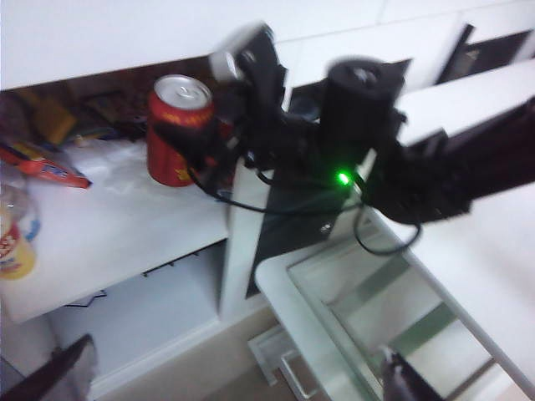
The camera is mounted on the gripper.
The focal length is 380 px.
Tell me which way, left or right, the TCP should go for the can located at (x=180, y=102). Left.
How deep is the can located at (x=180, y=102) relative to the fingertips, in the gripper's pointing direction? Around 32.3 centimeters.
